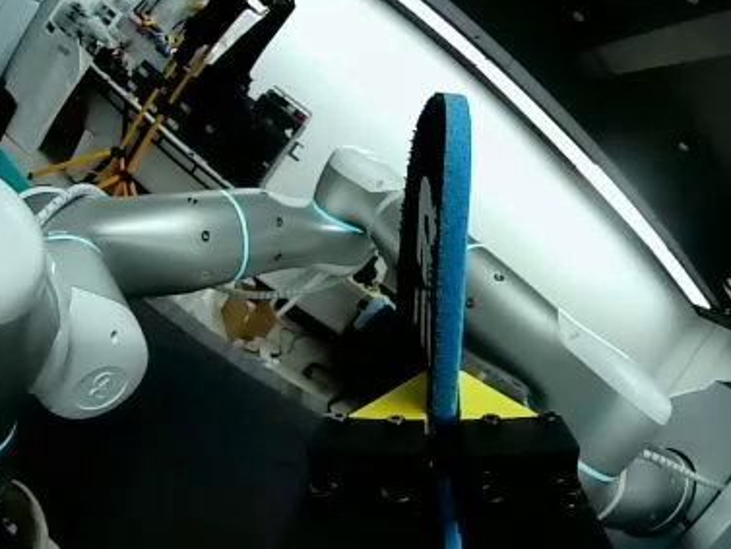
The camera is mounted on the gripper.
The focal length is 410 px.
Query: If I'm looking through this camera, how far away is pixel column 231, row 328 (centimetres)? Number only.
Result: 252.0
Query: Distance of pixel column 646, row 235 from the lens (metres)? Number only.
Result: 3.147
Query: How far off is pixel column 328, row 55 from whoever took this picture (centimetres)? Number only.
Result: 277.8
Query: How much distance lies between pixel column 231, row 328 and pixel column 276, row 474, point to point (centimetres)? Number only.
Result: 192.5
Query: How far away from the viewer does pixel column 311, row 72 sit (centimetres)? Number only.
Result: 279.8
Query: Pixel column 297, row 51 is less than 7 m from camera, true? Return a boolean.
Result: True
